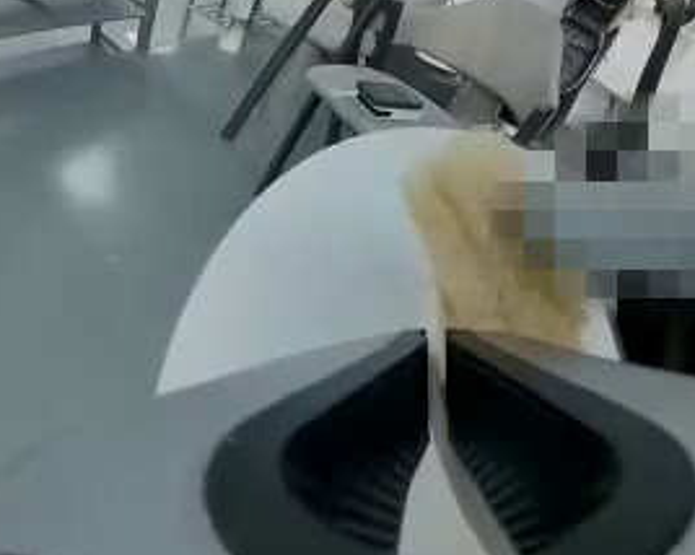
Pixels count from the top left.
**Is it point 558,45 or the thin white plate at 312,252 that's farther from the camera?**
Point 558,45.

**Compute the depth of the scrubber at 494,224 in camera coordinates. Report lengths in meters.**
Its depth is about 0.127 metres.

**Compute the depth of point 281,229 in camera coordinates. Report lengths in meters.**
Close to 0.190 metres.

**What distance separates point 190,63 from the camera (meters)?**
1.384 metres.

